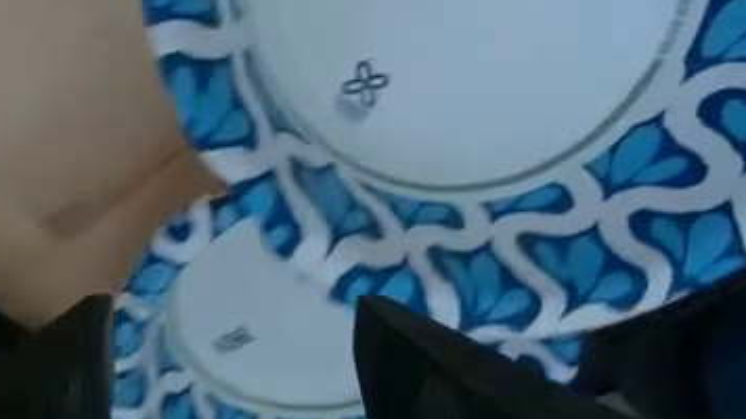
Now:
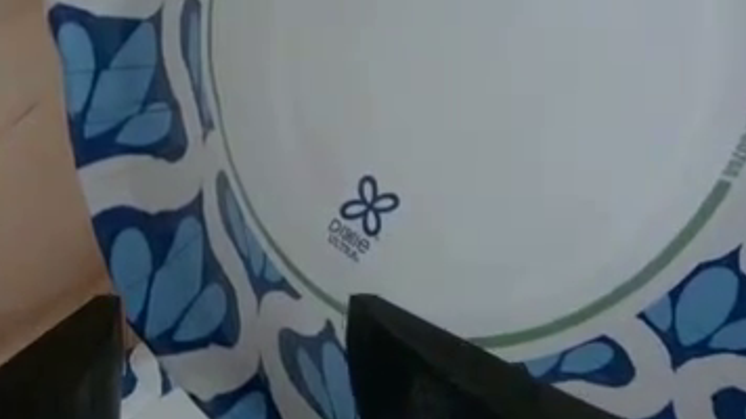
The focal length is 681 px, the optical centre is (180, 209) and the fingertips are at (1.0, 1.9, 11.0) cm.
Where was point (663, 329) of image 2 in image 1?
[601, 175]
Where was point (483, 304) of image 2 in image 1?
[462, 158]
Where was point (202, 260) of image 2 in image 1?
[230, 96]
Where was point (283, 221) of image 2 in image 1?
[298, 95]
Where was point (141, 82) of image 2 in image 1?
out of view
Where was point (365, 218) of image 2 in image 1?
[363, 93]
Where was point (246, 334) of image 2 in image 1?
[264, 147]
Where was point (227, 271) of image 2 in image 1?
[249, 108]
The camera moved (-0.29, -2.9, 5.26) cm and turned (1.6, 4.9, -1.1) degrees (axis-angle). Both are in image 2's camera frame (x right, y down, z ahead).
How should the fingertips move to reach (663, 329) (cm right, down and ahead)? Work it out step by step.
In image 1: (601, 175)
Lens distortion: small
Without the rotation = (601, 175) rotated by (-1.6, -4.9, 1.1) degrees = (524, 202)
Shift in x = 524 - 663 = -139 px
Pixels from centre = 524 - 180 = 344 px
Depth = (focal length × move right - pixels from centre × move ahead) / shift = (681 × (-0.29) - 344 × 5.26) / (-139) = (-197.49 - 1809.44) / (-139) = -2006.93 / (-139) = 14.4 cm
Right of the camera = (x - centre x) × depth / focal length = (663 - 180) × 14.4 / 681 = 10.2 cm
Down from the camera = (y - centre y) × depth / focal length = (329 - 209) × 14.4 / 681 = 2.5 cm
Offset = (right, down, depth) - fingertips = (10.2, 2.5, 14.4) - (1.0, 1.9, 11.0) = (9.2, 0.6, 3.4) cm
Would the fingertips close on that exact spot? no
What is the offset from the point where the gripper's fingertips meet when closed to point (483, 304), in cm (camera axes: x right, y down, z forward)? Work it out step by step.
In image 1: (462, 158)
Lens distortion: small
Without the rotation = (462, 158) rotated by (-1.6, -4.9, 1.1) degrees = (396, 183)
Shift in y = 183 - 304 = -121 px
Pixels from centre = 183 - 209 = -26 px
Depth = (focal length × move down - pixels from centre × move ahead) / shift = (681 × (-2.9) - (-26) × 5.26) / (-121) = (-1974.9 - (-136.76)) / (-121) = -1838.14 / (-121) = 15.2 cm
Right of the camera = (x - centre x) × depth / focal length = (483 - 180) × 15.2 / 681 = 6.8 cm
Down from the camera = (y - centre y) × depth / focal length = (304 - 209) × 15.2 / 681 = 2.1 cm
Offset = (right, down, depth) - fingertips = (6.8, 2.1, 15.2) - (1.0, 1.9, 11.0) = (5.8, 0.2, 4.2) cm
Would the fingertips close on that exact spot? no
